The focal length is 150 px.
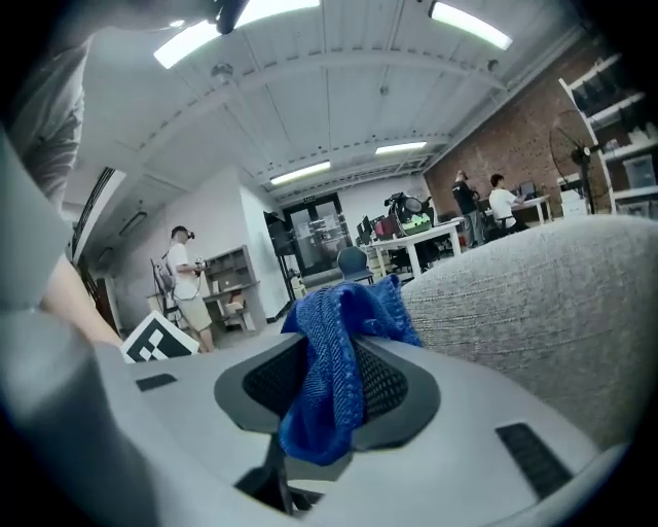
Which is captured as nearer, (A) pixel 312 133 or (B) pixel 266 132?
(B) pixel 266 132

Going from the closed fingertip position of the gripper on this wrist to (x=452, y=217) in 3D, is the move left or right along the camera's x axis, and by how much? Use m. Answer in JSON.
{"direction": "right", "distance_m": 3.684}

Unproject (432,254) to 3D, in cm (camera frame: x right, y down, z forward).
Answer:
(133.2, -6.9, 178.1)

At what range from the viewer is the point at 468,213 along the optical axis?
2471mm

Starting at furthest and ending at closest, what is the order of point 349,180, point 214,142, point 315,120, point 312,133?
point 349,180
point 312,133
point 315,120
point 214,142

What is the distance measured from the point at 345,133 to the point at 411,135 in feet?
5.66

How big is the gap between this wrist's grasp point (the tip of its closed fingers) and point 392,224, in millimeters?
1694

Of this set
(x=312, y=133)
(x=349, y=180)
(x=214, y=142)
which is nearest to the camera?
(x=214, y=142)

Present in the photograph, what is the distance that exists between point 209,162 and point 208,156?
14.7 centimetres

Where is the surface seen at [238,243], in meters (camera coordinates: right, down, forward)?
(-1.528, -0.282, 2.394)

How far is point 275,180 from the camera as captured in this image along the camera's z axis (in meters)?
2.78

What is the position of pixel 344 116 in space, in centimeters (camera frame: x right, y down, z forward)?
(27.3, -240.3, 204.9)

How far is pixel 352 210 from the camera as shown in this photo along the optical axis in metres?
4.56

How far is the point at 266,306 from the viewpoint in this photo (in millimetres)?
2436

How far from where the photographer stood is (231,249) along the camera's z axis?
2385 mm

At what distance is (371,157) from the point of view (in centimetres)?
348.9

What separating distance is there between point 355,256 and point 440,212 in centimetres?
410.9

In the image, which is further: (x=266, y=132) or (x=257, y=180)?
(x=257, y=180)

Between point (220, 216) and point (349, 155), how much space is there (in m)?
2.87

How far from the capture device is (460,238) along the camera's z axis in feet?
11.78

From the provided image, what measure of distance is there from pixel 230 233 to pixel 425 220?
281.0 cm

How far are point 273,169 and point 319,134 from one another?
127.6cm

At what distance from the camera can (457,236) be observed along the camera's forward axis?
1.27 metres

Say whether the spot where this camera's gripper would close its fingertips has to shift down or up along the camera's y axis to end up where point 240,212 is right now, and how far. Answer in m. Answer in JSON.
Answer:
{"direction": "up", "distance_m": 0.860}

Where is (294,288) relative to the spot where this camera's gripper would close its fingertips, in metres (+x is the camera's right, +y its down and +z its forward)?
(-0.758, 0.588, 3.295)

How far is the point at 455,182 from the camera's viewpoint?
249.6cm

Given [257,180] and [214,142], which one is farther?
[257,180]
